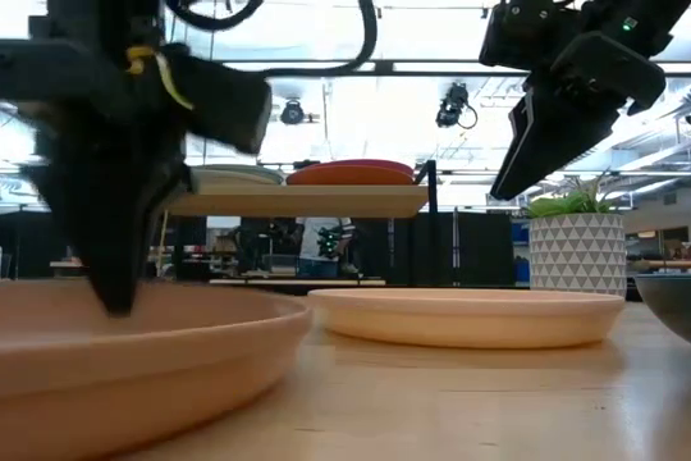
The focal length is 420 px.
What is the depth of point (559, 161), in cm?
28.7
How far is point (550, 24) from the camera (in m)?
0.283
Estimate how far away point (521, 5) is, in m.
0.280
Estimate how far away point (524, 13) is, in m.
0.280
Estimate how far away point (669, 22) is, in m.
0.277
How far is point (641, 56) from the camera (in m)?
0.222
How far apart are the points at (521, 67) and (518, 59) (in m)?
0.018
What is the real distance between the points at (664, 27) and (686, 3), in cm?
2.0
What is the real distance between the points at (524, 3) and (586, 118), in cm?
8.9
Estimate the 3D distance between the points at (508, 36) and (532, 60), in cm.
3.3
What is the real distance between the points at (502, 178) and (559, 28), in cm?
10.8
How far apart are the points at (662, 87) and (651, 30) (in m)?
0.086
